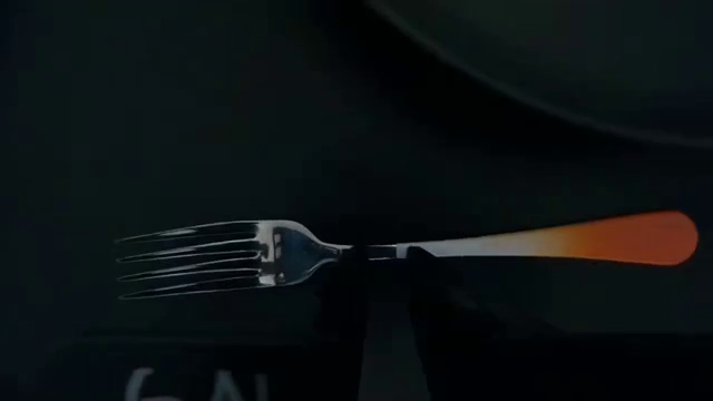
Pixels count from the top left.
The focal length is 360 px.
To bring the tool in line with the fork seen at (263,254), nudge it left.
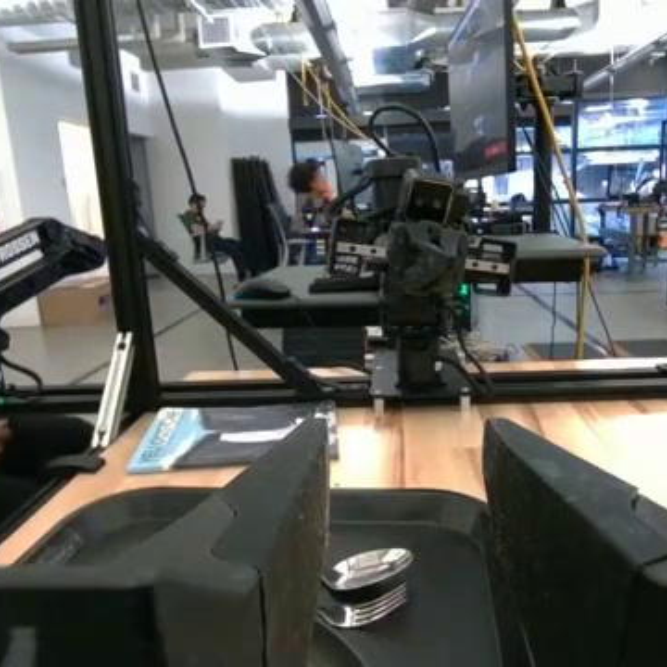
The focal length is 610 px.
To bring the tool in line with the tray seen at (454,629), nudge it right.
